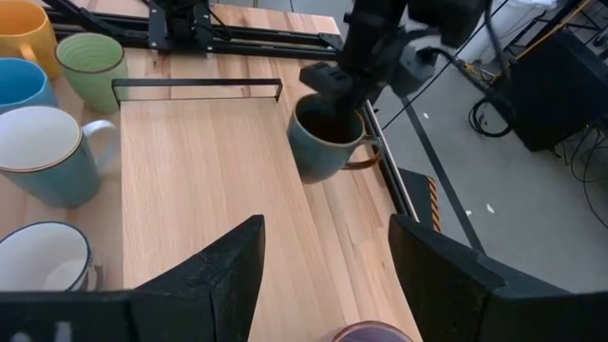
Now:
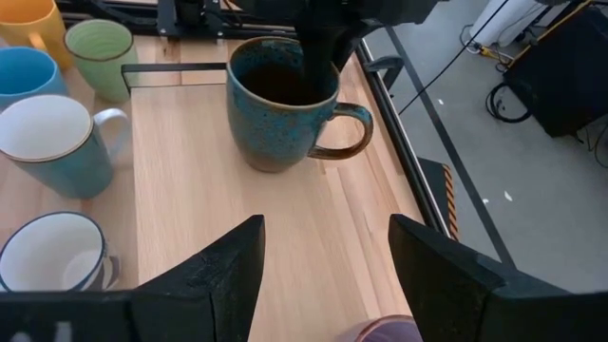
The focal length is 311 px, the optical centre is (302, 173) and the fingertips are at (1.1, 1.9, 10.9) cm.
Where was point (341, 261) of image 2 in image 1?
[321, 270]
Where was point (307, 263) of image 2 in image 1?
[288, 272]
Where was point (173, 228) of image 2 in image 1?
[159, 238]
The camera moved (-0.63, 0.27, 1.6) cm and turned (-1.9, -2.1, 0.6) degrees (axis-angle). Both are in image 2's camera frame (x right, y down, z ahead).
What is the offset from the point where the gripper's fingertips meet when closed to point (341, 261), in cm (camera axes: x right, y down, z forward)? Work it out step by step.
Same point in image 1: (321, 270)
Lens distortion: small
Without the rotation = (321, 270) rotated by (1.9, 2.1, -0.6) degrees = (333, 259)
Parallax in x = 333 - 341 = -8 px, too small to triangulate
Depth ≈ 31.9 cm
Right of the camera = (x - centre x) × depth / focal length = (341 - 302) × 31.9 / 311 = 4.0 cm
Down from the camera = (y - centre y) × depth / focal length = (261 - 173) × 31.9 / 311 = 9.0 cm
Offset = (right, down, depth) - fingertips = (4.0, 9.0, 31.9) - (1.1, 1.9, 10.9) = (2.9, 7.1, 21.0) cm
If I closed now, would that point be between the fingertips? no
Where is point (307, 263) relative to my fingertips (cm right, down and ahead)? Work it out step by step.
Same point in image 1: (288, 272)
Lens distortion: small
Without the rotation = (288, 272) rotated by (1.9, 2.1, -0.6) degrees = (300, 261)
Parallax in x = 300 - 307 = -7 px, too small to triangulate
Depth ≈ 31.0 cm
Right of the camera = (x - centre x) × depth / focal length = (307 - 302) × 31.0 / 311 = 0.5 cm
Down from the camera = (y - centre y) × depth / focal length = (263 - 173) × 31.0 / 311 = 9.0 cm
Offset = (right, down, depth) - fingertips = (0.5, 9.0, 31.0) - (1.1, 1.9, 10.9) = (-0.6, 7.1, 20.1) cm
If I closed now, would that point be between the fingertips? no
